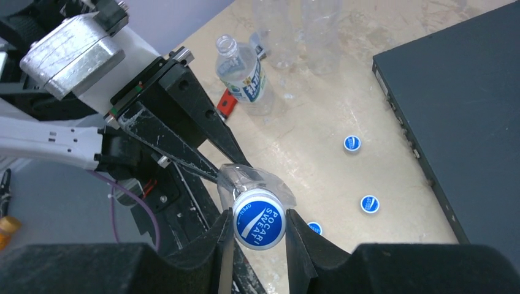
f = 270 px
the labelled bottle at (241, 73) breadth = 6.7 centimetres
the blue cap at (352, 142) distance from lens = 47.3 centimetres
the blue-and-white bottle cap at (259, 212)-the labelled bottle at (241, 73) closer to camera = the blue-and-white bottle cap
